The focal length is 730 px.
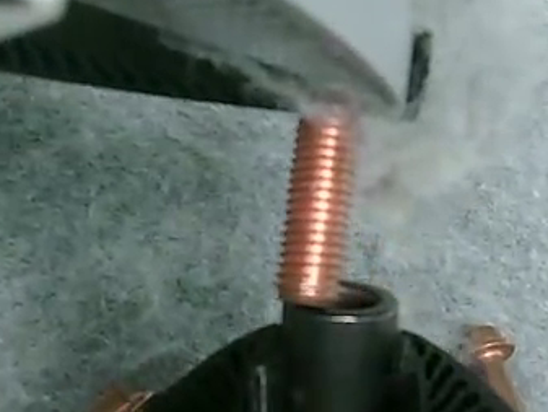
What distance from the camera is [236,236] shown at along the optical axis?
247 mm

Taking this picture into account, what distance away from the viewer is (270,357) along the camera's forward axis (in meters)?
0.12

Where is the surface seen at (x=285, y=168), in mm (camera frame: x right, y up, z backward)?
(4, 14, -277)

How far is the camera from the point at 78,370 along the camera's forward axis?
0.661 feet

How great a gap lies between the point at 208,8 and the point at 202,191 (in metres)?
0.19

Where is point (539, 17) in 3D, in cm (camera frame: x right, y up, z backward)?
(16.2, 11.6, -43.4)

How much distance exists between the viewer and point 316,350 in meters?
0.11

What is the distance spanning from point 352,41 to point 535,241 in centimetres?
23.8

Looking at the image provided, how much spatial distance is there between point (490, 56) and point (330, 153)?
0.31 m

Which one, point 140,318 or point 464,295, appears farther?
point 464,295

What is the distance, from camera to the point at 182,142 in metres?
0.27

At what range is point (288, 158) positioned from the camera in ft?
0.92

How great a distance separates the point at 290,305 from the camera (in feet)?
0.37

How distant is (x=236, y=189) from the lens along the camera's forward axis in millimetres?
262

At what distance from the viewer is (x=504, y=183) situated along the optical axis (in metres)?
0.31

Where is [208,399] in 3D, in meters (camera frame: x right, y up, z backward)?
(-0.009, -0.027, -0.107)

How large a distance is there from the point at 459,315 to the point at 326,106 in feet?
0.56

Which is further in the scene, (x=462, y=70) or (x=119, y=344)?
(x=462, y=70)

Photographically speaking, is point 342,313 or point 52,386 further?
point 52,386

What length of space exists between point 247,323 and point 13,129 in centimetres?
10.2

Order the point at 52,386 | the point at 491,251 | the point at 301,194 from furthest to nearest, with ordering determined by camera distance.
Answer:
the point at 491,251 → the point at 52,386 → the point at 301,194

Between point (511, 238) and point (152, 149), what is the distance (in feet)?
0.47

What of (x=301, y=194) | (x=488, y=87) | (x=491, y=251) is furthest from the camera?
(x=488, y=87)
